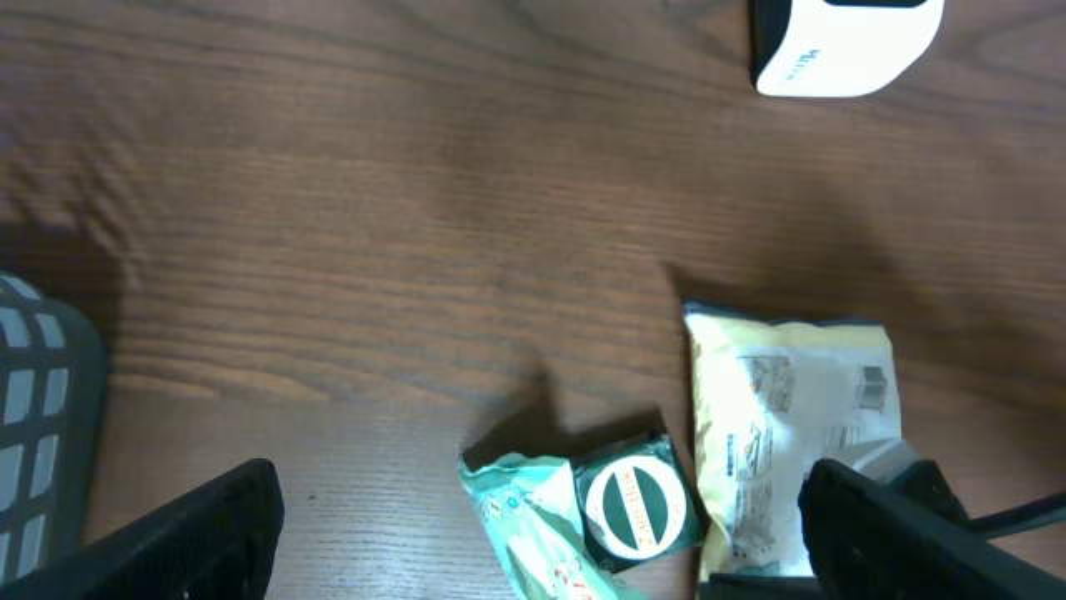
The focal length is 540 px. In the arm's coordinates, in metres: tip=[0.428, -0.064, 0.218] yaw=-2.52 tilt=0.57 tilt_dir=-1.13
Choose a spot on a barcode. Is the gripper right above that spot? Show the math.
Barcode: pixel (875, 382)
Where the gripper would land: (490, 399)
Gap right in the picture: about 0.208 m
Gap up in the picture: about 0.014 m
Picture right, in the arm's axes = (cos(yaw), sin(yaw)) = (cos(-2.52), sin(-2.52)) = (-0.813, -0.582)
Picture up, in the arm's axes = (-sin(yaw), cos(yaw)) = (0.582, -0.813)
Move = gap right * picture right + gap up * picture up = 0.208 * (-0.813, -0.582) + 0.014 * (0.582, -0.813) = (-0.161, -0.132) m
Target = tip + move = (0.428, -0.064) + (-0.161, -0.132) = (0.267, -0.196) m
Distance to move = sqrt((-0.161)^2 + (-0.132)^2) = 0.208 m
Lined up (within 0.02 m)? 0.208 >= 0.02, so no
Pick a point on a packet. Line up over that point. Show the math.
Packet: pixel (793, 380)
Where the gripper would land: (490, 399)
Gap right in the picture: about 0.153 m
Gap up in the picture: about 0.015 m
Picture right, in the arm's axes = (cos(yaw), sin(yaw)) = (cos(-2.52), sin(-2.52)) = (-0.813, -0.582)
Picture up, in the arm's axes = (-sin(yaw), cos(yaw)) = (0.582, -0.813)
Move = gap right * picture right + gap up * picture up = 0.153 * (-0.813, -0.582) + 0.015 * (0.582, -0.813) = (-0.116, -0.101) m
Target = tip + move = (0.428, -0.064) + (-0.116, -0.101) = (0.312, -0.165) m
Distance to move = sqrt((-0.116)^2 + (-0.101)^2) = 0.154 m
Lined up to begin with (within 0.02 m)? 0.154 >= 0.02, so no
